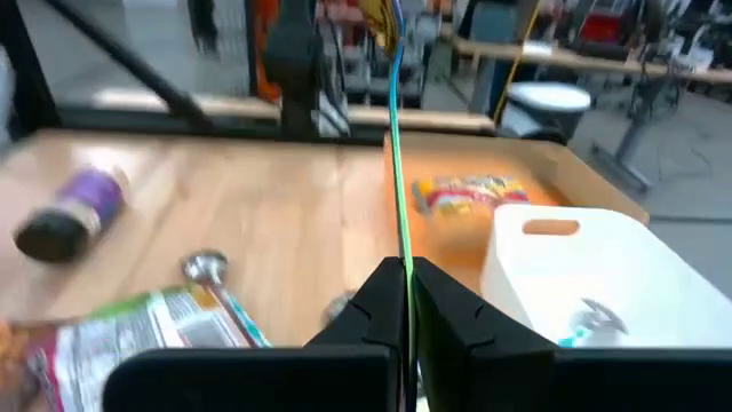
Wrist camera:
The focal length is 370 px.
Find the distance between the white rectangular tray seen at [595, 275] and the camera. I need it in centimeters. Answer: 35.6
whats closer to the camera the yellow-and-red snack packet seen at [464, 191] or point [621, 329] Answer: point [621, 329]
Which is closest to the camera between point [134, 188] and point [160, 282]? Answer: point [160, 282]
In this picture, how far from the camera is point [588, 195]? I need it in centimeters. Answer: 44.9
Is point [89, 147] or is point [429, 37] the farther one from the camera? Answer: point [429, 37]
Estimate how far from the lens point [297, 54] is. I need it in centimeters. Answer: 49.2
